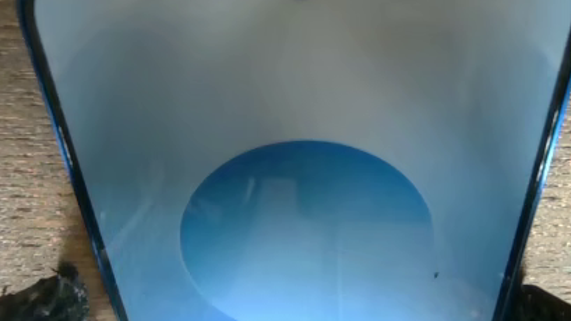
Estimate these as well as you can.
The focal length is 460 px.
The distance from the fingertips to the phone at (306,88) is 5.1 cm.
